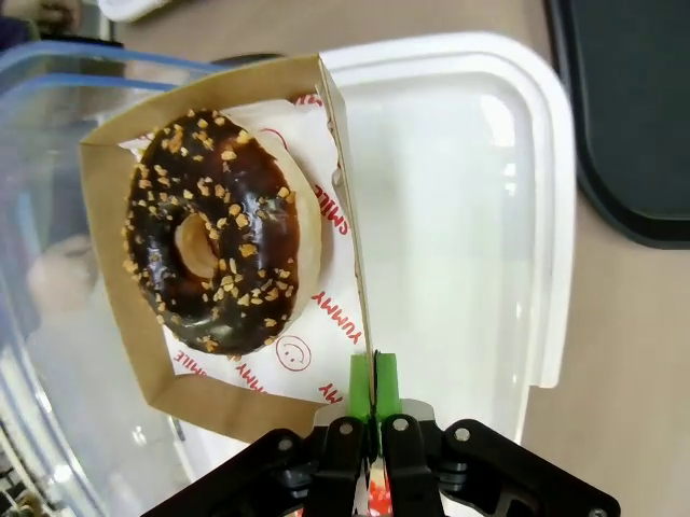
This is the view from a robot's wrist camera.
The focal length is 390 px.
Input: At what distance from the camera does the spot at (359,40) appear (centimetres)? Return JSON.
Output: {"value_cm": 19.1}
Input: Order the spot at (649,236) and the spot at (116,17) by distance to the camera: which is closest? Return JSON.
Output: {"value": "spot at (649,236)"}
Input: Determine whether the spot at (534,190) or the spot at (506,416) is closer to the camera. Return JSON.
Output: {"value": "spot at (534,190)"}
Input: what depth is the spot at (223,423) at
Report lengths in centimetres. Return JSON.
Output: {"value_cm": 18.3}
